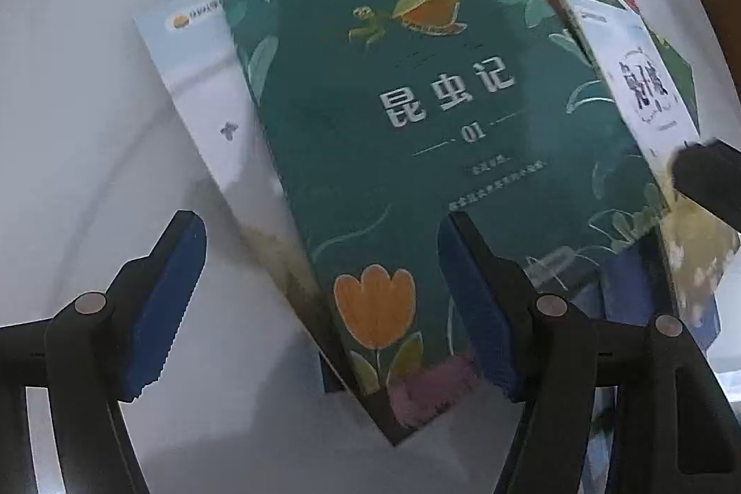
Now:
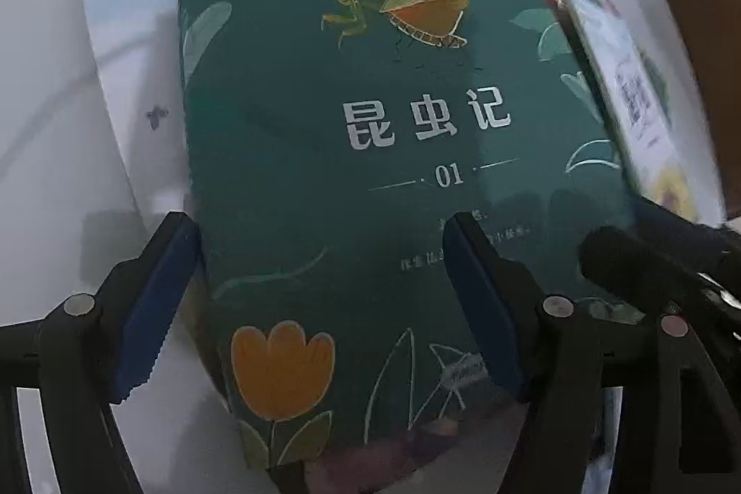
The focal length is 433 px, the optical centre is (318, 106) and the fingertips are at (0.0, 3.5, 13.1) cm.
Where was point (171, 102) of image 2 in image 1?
[242, 118]
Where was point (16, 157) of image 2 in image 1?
[118, 172]
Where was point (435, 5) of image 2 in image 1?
[435, 2]
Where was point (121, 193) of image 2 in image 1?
[210, 194]
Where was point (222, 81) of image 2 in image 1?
[282, 96]
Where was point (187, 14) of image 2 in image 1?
[244, 51]
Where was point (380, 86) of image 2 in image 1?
[405, 76]
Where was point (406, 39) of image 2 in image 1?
[417, 35]
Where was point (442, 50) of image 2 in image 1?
[448, 37]
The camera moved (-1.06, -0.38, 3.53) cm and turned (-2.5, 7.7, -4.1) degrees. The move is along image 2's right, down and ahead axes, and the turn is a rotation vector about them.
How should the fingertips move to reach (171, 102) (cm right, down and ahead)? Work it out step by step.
Same point in image 1: (242, 118)
Lens distortion: too large to triangulate
Depth ≈ 13.2 cm
Right of the camera = (x − centre x) × depth / focal length = (171 − 318) × 13.2 / 433 = -4.5 cm
Down from the camera = (y − centre y) × depth / focal length = (102 − 106) × 13.2 / 433 = -0.1 cm
Offset = (right, down, depth) − fingertips = (-4.5, -0.1, 13.2) − (0.0, 3.5, 13.1) = (-4.5, -3.6, 0.1) cm
If I closed now, would that point be between the fingertips? no
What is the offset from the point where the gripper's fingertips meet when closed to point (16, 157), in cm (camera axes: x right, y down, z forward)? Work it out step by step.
Same point in image 1: (118, 172)
Lens distortion: too large to triangulate
Depth ≈ 11.3 cm
Right of the camera ≈ -9.6 cm
Down from the camera ≈ 1.7 cm
Offset = (right, down, depth) − fingertips = (-9.6, 1.7, 11.3) − (0.0, 3.5, 13.1) = (-9.6, -1.8, -1.8) cm
If I closed now, would that point be between the fingertips? no
